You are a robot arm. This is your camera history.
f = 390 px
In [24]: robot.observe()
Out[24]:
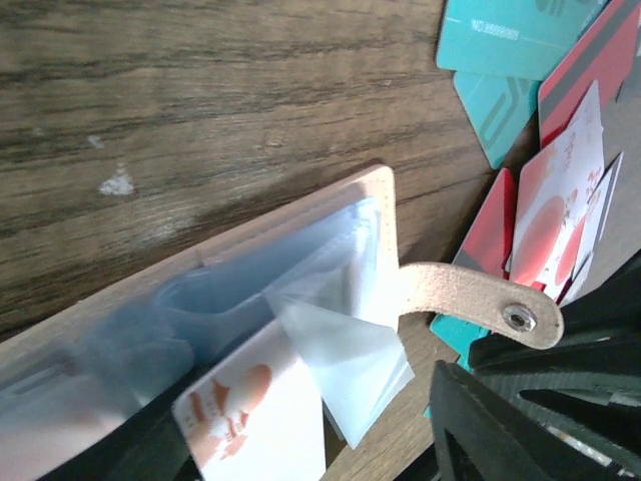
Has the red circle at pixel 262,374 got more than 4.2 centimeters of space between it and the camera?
yes

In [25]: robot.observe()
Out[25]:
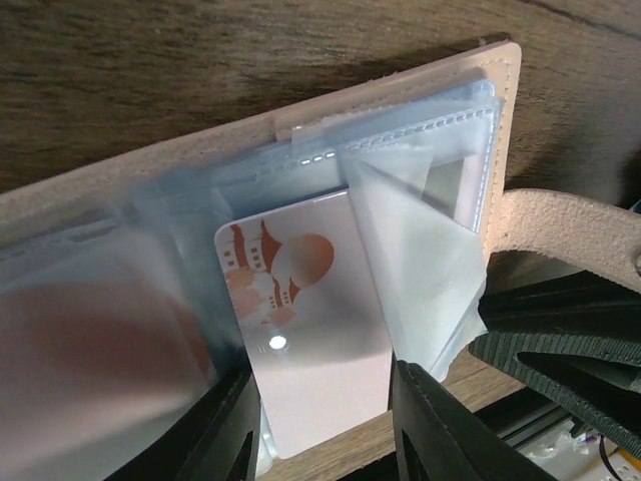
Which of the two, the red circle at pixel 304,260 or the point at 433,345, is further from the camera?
the point at 433,345

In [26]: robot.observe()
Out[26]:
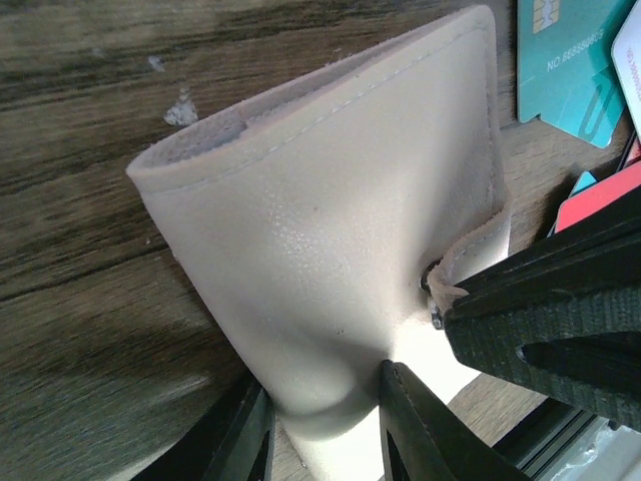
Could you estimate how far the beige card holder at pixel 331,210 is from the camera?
approximately 7.2 centimeters

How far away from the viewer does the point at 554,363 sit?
approximately 7.6 centimeters

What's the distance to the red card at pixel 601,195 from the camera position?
approximately 15.3 centimeters

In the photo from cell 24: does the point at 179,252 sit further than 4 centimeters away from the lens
yes

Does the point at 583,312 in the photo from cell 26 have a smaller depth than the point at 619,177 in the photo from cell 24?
yes

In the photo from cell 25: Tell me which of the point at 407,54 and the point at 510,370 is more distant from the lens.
the point at 510,370

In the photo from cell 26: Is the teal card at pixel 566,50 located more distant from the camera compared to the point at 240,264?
yes

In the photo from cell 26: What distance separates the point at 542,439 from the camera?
approximately 25.6 centimeters

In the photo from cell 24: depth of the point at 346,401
approximately 11.1 centimeters

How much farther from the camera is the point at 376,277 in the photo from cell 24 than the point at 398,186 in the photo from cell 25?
4.8 centimeters

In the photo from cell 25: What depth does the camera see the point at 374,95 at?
approximately 6.9 centimeters

